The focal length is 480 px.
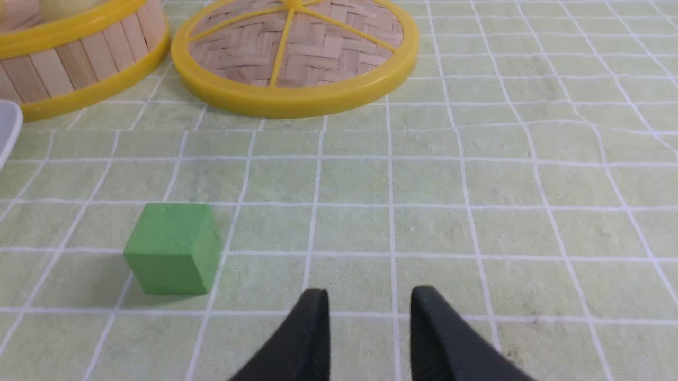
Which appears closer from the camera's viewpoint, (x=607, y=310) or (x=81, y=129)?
(x=607, y=310)

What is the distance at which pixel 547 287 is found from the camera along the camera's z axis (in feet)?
0.840

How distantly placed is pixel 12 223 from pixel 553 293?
1.052 ft

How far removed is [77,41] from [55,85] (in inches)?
1.50

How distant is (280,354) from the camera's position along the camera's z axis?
0.084 meters

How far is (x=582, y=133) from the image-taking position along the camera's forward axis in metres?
0.345

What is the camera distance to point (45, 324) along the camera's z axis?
0.808 feet

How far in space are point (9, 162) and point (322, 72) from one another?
235 mm

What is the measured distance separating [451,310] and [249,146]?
0.263 m

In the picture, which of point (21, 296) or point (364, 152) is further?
point (364, 152)

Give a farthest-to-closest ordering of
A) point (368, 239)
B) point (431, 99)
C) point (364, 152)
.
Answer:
point (431, 99)
point (364, 152)
point (368, 239)

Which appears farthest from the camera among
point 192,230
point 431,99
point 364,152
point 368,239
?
point 431,99

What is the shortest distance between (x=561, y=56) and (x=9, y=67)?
44.2 centimetres

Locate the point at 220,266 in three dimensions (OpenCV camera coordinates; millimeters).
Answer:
(-73, 38, 271)

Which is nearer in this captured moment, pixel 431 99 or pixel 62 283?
pixel 62 283

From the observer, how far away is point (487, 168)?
12.70 inches

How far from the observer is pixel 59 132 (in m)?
0.364

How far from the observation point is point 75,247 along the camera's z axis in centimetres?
28.3

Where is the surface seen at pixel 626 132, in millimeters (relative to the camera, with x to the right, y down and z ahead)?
(200, -48, 348)

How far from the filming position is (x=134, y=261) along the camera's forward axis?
23.8cm

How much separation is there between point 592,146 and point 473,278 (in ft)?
0.489

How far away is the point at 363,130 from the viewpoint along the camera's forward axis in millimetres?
358

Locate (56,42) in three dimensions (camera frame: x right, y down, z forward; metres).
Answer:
(-0.210, -0.113, 0.346)
